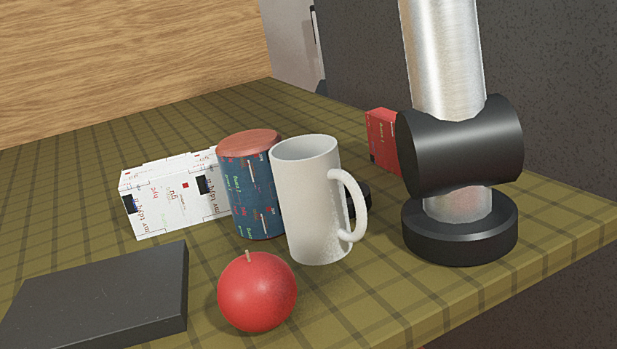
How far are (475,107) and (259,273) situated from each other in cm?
22.8

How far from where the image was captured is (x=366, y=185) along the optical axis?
57.8 centimetres

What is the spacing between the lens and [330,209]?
45.8cm

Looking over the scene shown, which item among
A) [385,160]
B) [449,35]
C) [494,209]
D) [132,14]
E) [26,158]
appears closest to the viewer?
[449,35]

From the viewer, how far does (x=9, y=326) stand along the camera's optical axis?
43.9cm

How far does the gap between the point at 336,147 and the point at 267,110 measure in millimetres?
578

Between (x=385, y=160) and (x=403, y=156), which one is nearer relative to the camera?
(x=403, y=156)

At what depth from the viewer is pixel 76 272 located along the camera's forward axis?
50.7 cm

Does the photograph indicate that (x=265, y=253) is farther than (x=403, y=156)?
No

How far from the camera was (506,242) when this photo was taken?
1.420 feet

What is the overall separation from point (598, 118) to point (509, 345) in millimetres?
569

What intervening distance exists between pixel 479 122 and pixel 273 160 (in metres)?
0.185

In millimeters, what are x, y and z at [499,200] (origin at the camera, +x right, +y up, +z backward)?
(186, -25, -466)

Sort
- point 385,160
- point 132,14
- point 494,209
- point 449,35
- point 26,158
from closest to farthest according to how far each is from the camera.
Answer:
point 449,35, point 494,209, point 385,160, point 26,158, point 132,14

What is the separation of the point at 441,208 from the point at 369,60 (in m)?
0.784

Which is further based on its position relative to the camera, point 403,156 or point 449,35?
point 403,156

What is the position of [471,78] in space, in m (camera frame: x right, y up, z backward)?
(0.137, 0.081, -0.404)

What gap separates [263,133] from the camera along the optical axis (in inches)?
21.02

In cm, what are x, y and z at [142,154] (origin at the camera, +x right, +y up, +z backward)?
(-30.6, 3.7, -88.7)

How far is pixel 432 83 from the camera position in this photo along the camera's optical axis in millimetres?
408

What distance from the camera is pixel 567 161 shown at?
2.442 ft

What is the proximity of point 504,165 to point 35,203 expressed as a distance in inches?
27.35

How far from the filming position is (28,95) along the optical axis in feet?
3.528
